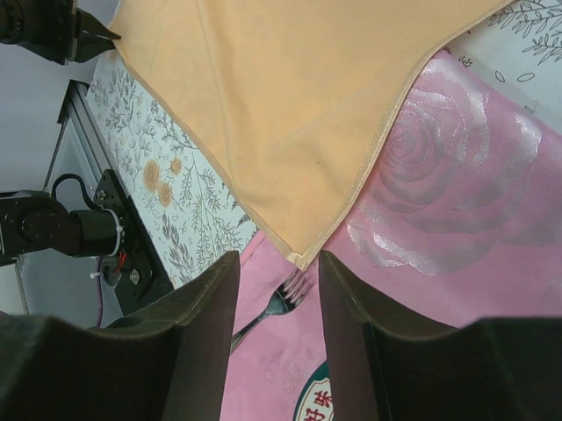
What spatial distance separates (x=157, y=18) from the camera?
1.397 ft

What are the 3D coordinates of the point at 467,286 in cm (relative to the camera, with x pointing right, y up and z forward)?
(10.4, -4.0, 19.2)

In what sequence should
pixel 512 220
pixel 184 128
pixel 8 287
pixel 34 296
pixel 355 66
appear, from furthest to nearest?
pixel 8 287, pixel 34 296, pixel 184 128, pixel 355 66, pixel 512 220

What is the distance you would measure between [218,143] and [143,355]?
316 millimetres

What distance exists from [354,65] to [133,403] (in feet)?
0.817

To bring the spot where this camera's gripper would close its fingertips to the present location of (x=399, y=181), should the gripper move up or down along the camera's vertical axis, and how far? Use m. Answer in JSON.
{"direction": "up", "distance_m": 0.039}

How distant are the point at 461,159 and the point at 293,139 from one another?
13.5 centimetres

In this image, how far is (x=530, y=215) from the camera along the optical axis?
0.164 m

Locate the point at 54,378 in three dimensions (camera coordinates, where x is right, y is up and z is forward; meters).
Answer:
(-0.023, -0.017, 0.035)

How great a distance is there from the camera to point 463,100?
6.90 inches

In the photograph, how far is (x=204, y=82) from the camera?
0.362m

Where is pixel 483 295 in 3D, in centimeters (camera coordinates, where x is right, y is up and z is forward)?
(11.0, -4.4, 18.6)

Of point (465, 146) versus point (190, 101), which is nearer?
point (465, 146)

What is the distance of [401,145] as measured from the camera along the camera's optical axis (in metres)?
0.204

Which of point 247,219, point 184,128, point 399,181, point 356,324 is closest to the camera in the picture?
point 356,324

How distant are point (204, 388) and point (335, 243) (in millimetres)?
176

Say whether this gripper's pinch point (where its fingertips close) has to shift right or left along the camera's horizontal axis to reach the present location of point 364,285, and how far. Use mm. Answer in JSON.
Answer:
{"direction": "right", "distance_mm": 26}

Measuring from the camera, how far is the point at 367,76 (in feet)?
0.788

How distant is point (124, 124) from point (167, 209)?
0.165m

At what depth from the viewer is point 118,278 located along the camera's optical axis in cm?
48.6

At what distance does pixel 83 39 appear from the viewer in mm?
429

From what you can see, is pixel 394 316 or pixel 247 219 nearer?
pixel 394 316

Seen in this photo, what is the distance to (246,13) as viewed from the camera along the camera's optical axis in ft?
1.051

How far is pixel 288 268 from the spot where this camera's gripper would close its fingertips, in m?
0.132

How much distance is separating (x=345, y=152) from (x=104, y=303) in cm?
46.3

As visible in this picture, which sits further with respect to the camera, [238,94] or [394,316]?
[238,94]

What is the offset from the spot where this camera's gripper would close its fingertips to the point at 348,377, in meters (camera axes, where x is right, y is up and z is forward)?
(0.018, -0.020, -0.066)
